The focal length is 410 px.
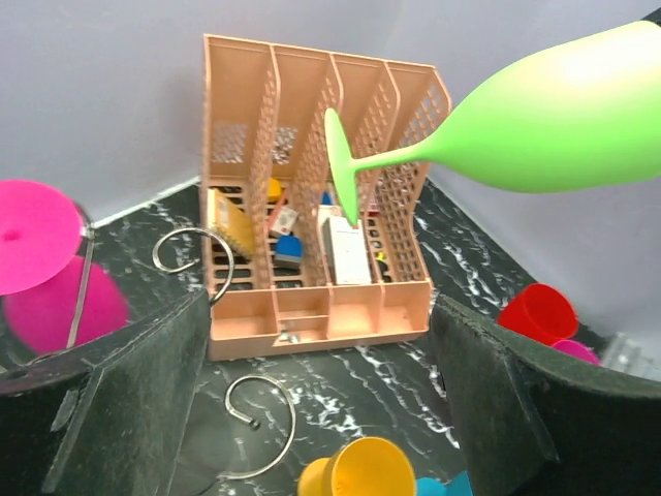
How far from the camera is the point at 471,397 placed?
0.105 m

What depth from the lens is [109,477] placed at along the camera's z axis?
0.265 feet

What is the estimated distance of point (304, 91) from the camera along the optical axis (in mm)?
581

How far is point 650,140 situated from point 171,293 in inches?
22.14

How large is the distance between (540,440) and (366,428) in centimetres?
54.0

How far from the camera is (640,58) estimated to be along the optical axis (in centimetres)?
18.5

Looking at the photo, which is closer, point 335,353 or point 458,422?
point 458,422

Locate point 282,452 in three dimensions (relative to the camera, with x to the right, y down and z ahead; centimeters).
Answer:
(-5.2, 26.0, 52.1)

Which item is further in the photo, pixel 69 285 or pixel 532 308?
pixel 532 308

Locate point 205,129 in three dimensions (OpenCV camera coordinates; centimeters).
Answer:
(-14.7, -15.0, 50.2)

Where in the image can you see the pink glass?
[41,258]

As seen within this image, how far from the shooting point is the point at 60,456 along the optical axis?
0.066m

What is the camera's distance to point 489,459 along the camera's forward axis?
0.309ft

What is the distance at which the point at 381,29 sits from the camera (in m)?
0.812

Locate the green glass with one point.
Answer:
(547, 124)

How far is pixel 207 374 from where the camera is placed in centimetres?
54.6

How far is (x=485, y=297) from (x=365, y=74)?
44.8 centimetres

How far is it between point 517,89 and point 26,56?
0.474 metres
